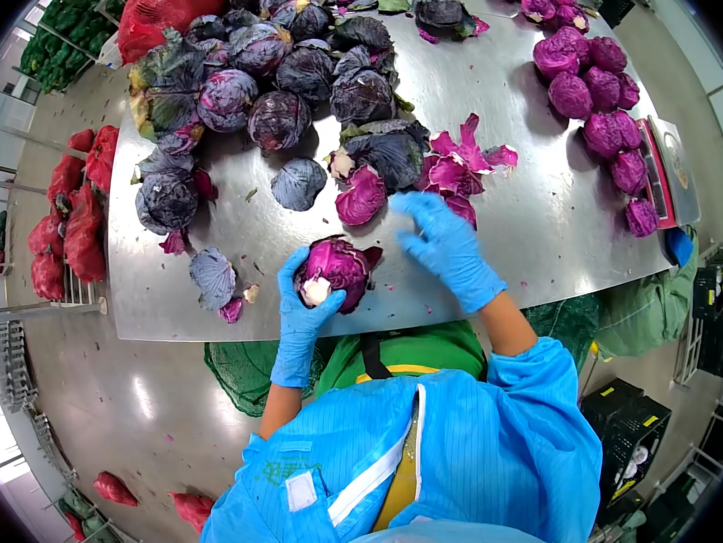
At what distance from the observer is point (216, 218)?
0.500 meters

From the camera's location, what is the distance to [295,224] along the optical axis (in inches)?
19.04

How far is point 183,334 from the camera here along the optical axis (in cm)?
51.0

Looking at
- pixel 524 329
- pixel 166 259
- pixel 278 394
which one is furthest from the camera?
pixel 166 259

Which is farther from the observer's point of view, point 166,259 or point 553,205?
point 166,259

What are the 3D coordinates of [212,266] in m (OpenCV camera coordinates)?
(-0.290, -0.009, 0.488)

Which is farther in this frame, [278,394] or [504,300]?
[278,394]

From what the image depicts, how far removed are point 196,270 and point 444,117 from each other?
0.570 meters

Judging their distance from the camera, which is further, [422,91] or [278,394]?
[422,91]

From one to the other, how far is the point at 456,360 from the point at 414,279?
158 millimetres

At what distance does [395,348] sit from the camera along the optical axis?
449 millimetres

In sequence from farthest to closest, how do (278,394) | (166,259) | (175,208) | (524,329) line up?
(166,259) > (175,208) > (278,394) > (524,329)

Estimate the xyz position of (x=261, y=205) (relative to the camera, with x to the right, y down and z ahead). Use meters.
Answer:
(-0.189, -0.124, 0.491)

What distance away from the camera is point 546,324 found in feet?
2.892

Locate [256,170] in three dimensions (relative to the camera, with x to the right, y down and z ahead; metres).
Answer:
(-0.206, -0.198, 0.491)

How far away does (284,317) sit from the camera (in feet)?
1.226

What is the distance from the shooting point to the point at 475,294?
0.318 meters

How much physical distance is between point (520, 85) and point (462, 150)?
10.04 inches

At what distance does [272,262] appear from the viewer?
0.486m

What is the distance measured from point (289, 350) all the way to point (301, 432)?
146 mm

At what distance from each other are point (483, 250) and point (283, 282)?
0.345 m

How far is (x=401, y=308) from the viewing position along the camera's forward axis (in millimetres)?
484

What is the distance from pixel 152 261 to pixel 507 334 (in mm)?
697
